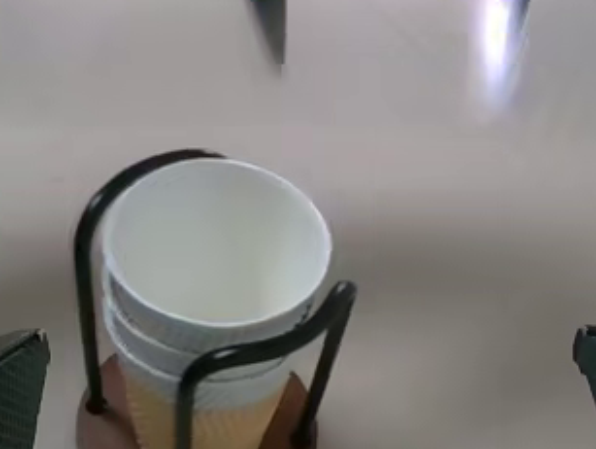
Tell me the distance from the camera to the surface at (331, 6). No need to be exact.
Answer:
57 centimeters
If you measured from the camera, would the surface at (109, 403) or the surface at (294, 234) be closer?
Answer:
The surface at (294, 234)
Which is farther away in this picture, the surface at (424, 63) or the surface at (239, 253)?
Answer:
The surface at (424, 63)
What's the camera depth reading for the surface at (257, 173)? No need to be exact.
Answer:
25 centimeters
The surface at (424, 63) to the surface at (257, 173), how far? No need to be exact.
Answer:
32 centimeters
